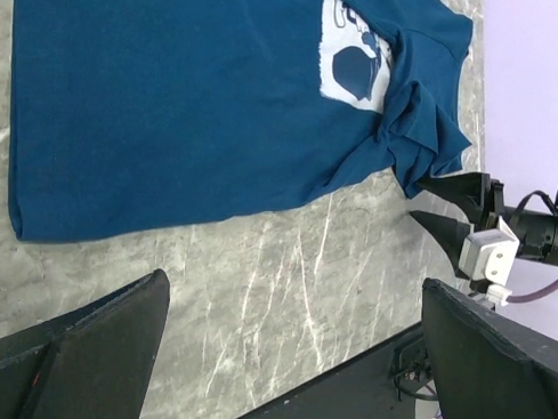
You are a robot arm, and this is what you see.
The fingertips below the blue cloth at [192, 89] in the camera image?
yes

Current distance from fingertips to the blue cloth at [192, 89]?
22.2 centimeters

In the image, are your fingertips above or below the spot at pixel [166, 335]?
above

